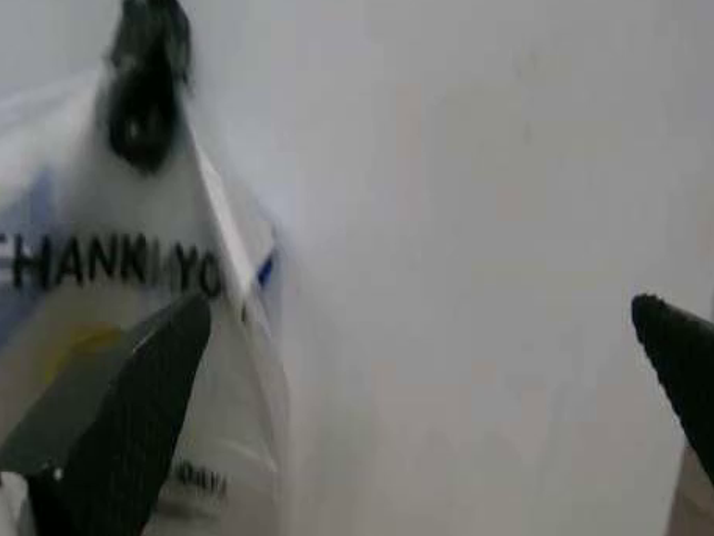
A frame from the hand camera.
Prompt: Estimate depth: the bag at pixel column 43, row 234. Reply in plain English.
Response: The photo places the bag at pixel column 43, row 234 at a depth of 390 millimeters.

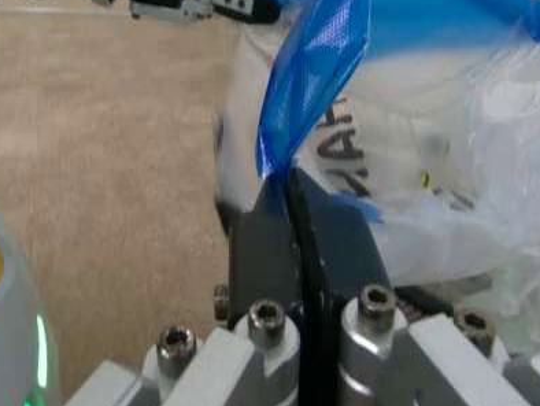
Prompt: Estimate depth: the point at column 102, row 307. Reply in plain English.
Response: The photo places the point at column 102, row 307 at a depth of 612 millimeters.

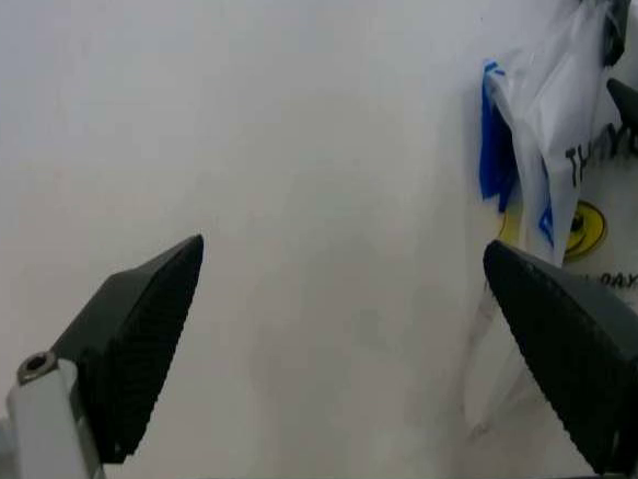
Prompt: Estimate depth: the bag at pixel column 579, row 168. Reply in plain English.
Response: The photo places the bag at pixel column 579, row 168 at a depth of 361 millimeters.

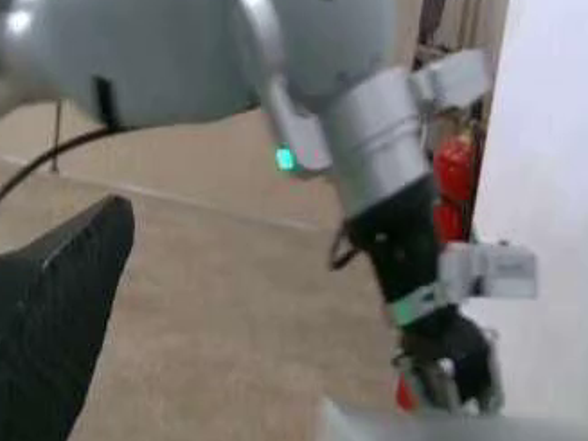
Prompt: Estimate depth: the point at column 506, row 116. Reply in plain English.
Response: The photo places the point at column 506, row 116 at a depth of 1013 millimeters.

